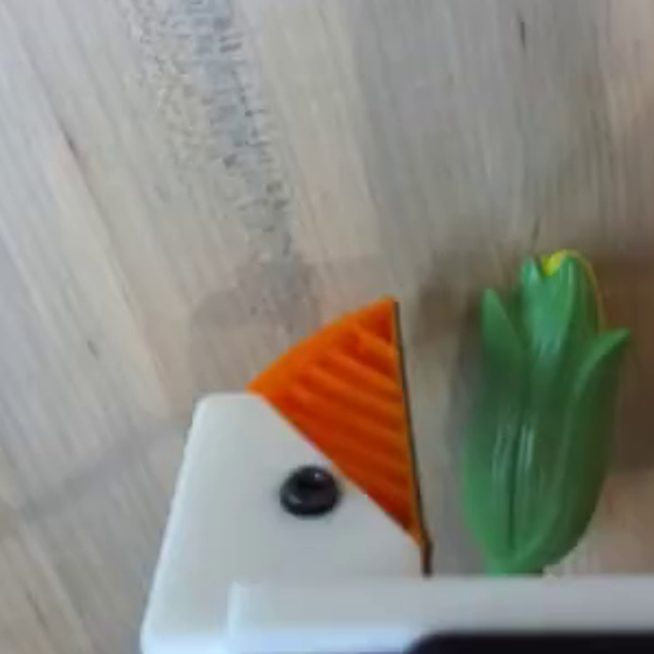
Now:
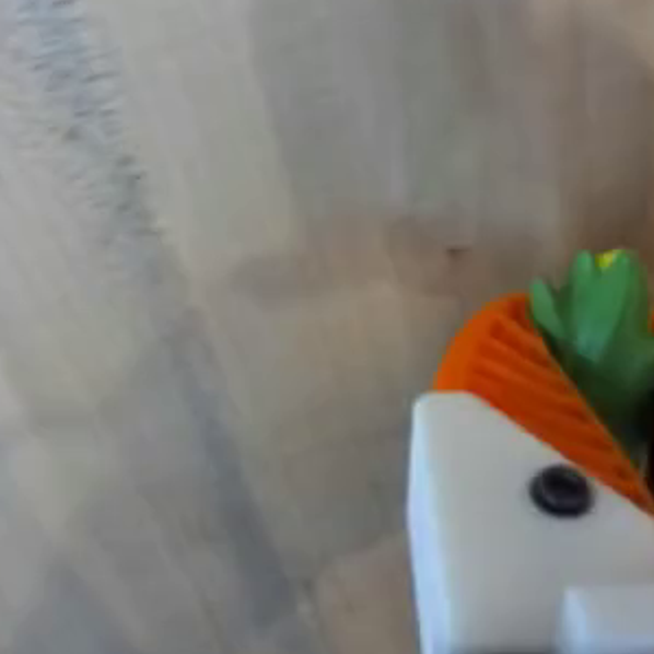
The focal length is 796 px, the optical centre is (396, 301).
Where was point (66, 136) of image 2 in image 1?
[226, 163]
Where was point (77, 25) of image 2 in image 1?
[243, 66]
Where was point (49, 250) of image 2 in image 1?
[202, 263]
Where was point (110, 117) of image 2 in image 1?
[264, 147]
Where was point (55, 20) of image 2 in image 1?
[225, 62]
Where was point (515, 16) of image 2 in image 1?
[639, 64]
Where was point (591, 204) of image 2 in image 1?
out of view
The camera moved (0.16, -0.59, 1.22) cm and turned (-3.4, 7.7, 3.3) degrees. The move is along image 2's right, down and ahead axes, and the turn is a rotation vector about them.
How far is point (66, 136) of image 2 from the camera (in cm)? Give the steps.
In image 1: (226, 163)
Lens distortion: small
Corrected for the turn = (226, 163) rotated by (3.4, -7.7, -3.3) degrees = (98, 121)
Disparity in x = 98 - 66 = 32 px
Pixels from centre = 98 - 396 = -298 px
Depth = (focal length × move right - pixels from centre × move ahead) / disparity = (796 × 0.16 - (-298) × 1.22) / 32 = (127.36 - (-363.56)) / 32 = 490.92 / 32 = 15.3 cm
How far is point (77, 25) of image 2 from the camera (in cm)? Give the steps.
In image 1: (243, 66)
Lens distortion: small
Corrected for the turn = (243, 66) rotated by (3.4, -7.7, -3.3) degrees = (108, 17)
Disparity in x = 108 - 77 = 31 px
Pixels from centre = 108 - 396 = -288 px
Depth = (focal length × move right - pixels from centre × move ahead) / disparity = (796 × 0.16 - (-288) × 1.22) / 31 = (127.36 - (-351.36)) / 31 = 478.72 / 31 = 15.4 cm
